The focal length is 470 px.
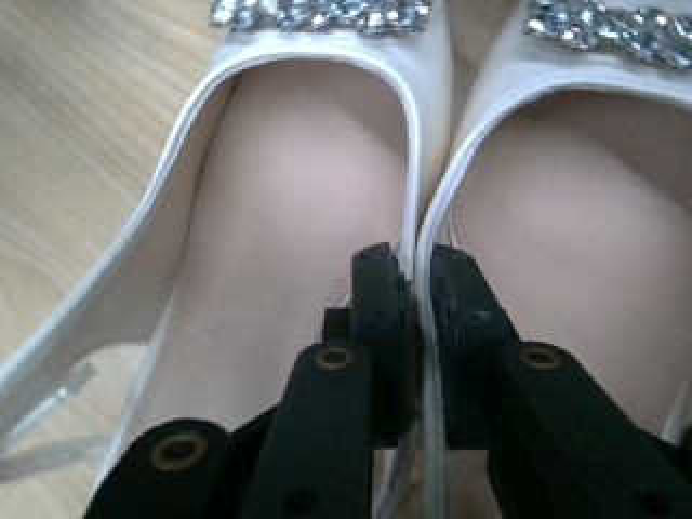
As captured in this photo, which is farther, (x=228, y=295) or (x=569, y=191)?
(x=228, y=295)

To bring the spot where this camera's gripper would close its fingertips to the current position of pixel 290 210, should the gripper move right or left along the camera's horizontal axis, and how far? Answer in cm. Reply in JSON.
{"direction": "left", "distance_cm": 3.1}

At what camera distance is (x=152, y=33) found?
17.4cm

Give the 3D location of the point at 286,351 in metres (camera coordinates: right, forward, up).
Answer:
(-0.017, 0.138, -0.027)

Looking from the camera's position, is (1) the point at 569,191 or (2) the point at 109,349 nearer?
(1) the point at 569,191

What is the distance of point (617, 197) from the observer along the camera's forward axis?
119 millimetres

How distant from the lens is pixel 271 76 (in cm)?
13.8

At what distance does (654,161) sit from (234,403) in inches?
5.25

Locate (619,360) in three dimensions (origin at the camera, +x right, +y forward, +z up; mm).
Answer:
(70, 116, -26)

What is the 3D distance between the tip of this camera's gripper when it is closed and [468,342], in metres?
0.039

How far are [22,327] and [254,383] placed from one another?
103 millimetres

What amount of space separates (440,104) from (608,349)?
0.076 meters

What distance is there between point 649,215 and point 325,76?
9.6 cm

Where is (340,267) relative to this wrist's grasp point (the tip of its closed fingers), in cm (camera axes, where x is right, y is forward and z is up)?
(-1.6, 1.9, 0.6)

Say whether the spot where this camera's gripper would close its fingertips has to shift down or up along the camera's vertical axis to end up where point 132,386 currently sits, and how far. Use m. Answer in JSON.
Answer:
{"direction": "down", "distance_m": 0.035}

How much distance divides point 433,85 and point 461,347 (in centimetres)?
5.5

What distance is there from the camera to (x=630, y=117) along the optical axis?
11.8 centimetres

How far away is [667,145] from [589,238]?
0.030m

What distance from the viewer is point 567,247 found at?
123 mm

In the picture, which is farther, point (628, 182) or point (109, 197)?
point (109, 197)

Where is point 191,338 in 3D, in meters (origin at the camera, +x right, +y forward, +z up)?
(-0.049, 0.151, -0.025)

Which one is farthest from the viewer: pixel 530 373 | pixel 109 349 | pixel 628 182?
pixel 109 349

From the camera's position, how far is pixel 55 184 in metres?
0.181

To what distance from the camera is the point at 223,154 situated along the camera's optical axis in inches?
5.64

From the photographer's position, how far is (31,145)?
0.185m

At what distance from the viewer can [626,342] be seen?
0.116 metres

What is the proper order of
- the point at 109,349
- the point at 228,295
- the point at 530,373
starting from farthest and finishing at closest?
the point at 109,349, the point at 228,295, the point at 530,373
